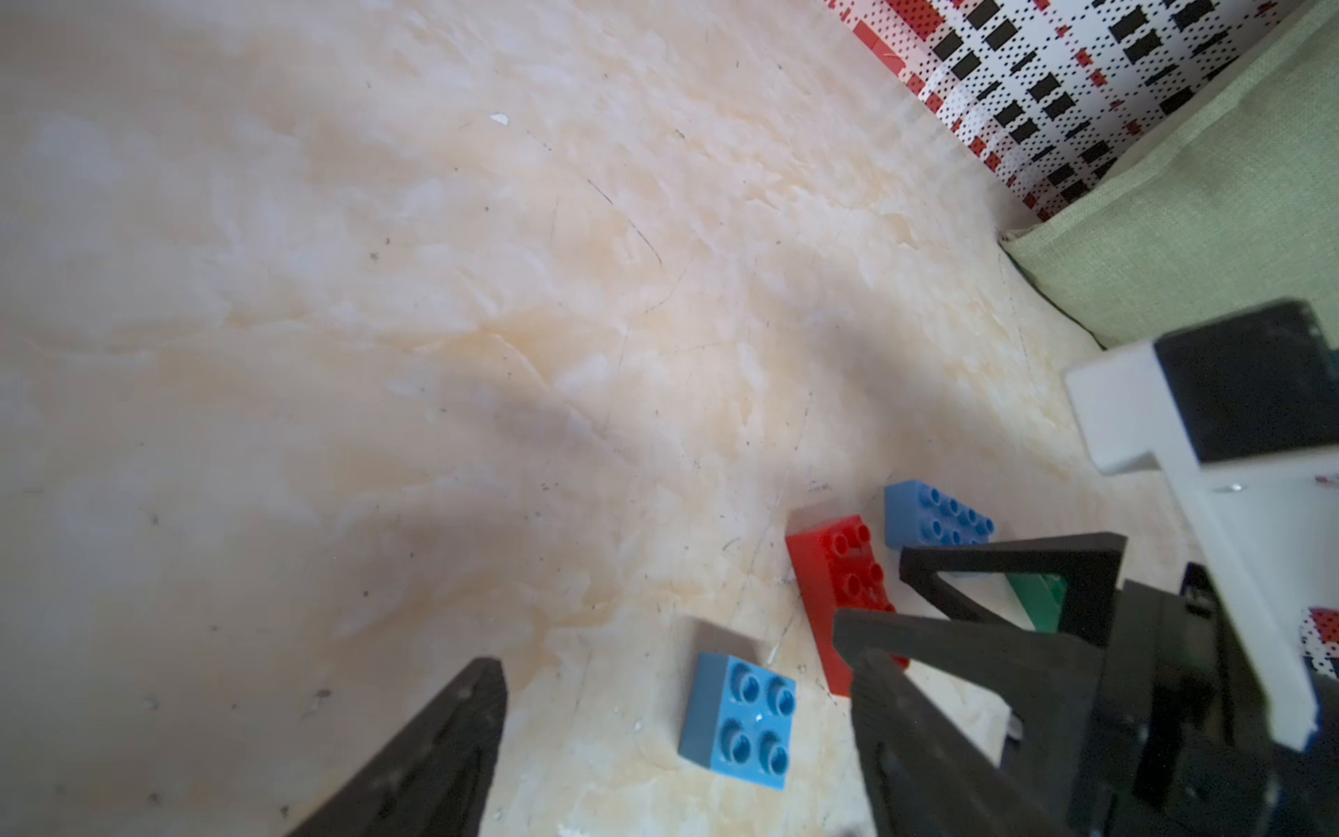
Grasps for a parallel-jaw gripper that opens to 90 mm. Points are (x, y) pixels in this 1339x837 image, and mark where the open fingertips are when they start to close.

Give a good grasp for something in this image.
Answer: [[700, 813], [755, 632]]

